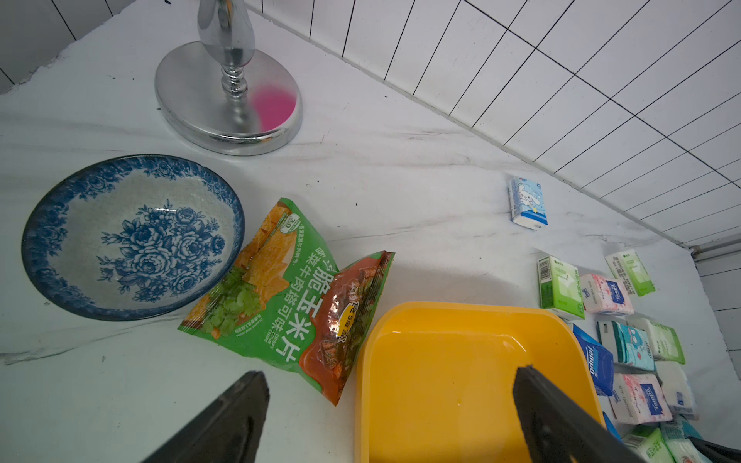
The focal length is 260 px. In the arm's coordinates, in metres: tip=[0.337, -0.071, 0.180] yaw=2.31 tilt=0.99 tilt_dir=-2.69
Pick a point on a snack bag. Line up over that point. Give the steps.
Snack bag: at (289, 311)
Where the gripper would land: (317, 376)
Offset right in the image: about -0.028 m
Offset up in the image: about 0.042 m
Image right, in the arm's axes = (cos(yaw), sin(yaw)) = (cos(2.31), sin(2.31)) = (-0.674, 0.739)
Image up, in the arm's axes = (-sin(yaw), cos(yaw)) = (-0.739, -0.674)
Move = offset right * image right + offset up * image up = -0.028 * (-0.674, 0.739) + 0.042 * (-0.739, -0.674) = (-0.012, -0.049) m
Goal = tip + move = (0.337, -0.071) + (-0.012, -0.049) = (0.325, -0.120) m
Distance to move = sqrt((-0.012)^2 + (-0.049)^2) = 0.050 m
Lined up already (within 0.02 m)? 0.050 >= 0.02, so no
